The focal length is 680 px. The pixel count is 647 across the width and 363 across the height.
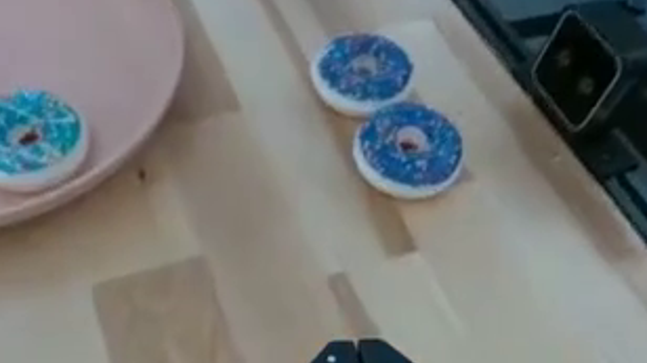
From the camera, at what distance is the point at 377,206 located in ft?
0.996

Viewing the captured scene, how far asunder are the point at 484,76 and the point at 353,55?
7.3 cm

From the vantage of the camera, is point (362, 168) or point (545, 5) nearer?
point (362, 168)

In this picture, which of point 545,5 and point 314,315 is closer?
point 314,315

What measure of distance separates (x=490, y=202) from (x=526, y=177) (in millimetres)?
25

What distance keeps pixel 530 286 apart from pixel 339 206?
88 mm

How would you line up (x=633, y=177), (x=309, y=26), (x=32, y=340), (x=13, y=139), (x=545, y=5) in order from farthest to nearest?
(x=545, y=5) → (x=309, y=26) → (x=633, y=177) → (x=13, y=139) → (x=32, y=340)

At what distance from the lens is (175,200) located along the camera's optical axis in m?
0.295

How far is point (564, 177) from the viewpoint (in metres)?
0.326

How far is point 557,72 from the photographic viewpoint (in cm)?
33.5

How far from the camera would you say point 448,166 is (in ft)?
0.991

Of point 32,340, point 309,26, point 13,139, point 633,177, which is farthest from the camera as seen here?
point 309,26

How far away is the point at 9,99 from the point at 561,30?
0.823 feet

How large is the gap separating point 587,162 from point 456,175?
0.234 feet

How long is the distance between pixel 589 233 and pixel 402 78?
0.369 ft

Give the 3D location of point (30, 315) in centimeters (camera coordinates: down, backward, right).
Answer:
(5.1, -25.2, -11.2)

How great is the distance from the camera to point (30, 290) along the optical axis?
260 millimetres

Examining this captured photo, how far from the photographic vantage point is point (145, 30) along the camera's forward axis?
339 millimetres

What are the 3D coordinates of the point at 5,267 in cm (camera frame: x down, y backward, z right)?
(3.4, -26.5, -12.7)

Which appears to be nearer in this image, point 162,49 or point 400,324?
point 400,324

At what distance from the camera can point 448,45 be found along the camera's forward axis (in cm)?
38.1

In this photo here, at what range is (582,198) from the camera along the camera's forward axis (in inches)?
12.57

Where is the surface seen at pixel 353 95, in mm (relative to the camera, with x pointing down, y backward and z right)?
(-40, -329, 14)
